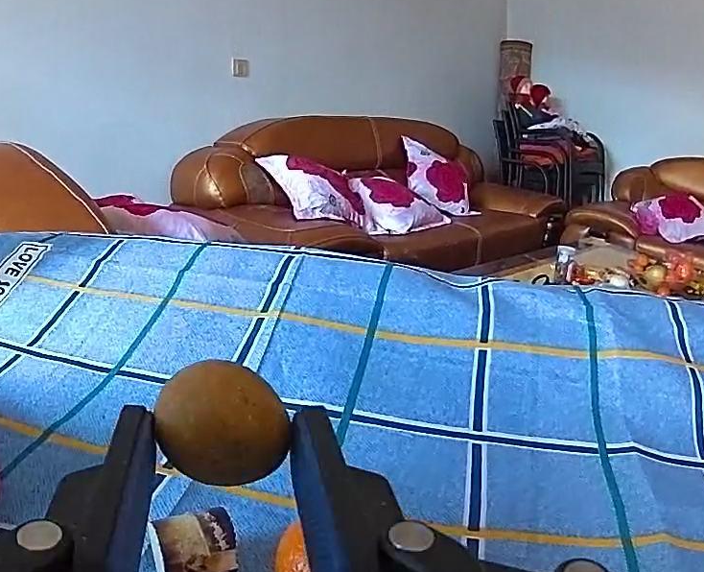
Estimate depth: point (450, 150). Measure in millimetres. 3492
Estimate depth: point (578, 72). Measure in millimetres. 3962
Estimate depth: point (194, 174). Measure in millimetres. 2480
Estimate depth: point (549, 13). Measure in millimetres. 4017
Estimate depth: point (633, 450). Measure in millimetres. 313
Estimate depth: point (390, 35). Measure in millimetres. 3411
